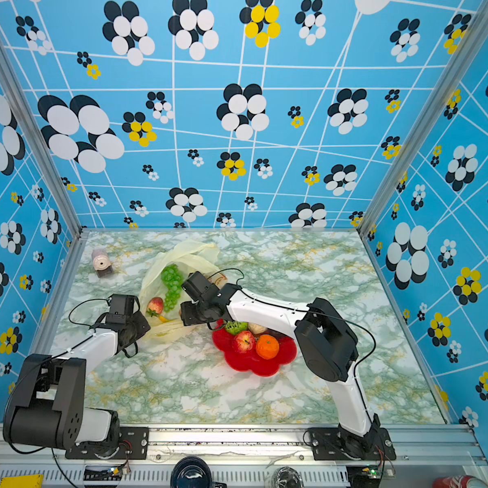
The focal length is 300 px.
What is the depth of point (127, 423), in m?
0.790
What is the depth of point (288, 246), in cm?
117.8
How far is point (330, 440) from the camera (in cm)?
75.0
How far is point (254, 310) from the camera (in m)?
0.620
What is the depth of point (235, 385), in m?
0.847
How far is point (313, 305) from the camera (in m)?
0.555
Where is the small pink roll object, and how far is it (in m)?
(101, 259), 1.022 m
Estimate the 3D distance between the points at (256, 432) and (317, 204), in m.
0.842
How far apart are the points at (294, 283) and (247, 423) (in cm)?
48.8
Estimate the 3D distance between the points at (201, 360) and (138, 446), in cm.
26.8
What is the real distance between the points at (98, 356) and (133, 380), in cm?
31.6
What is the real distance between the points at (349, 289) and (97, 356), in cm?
86.2
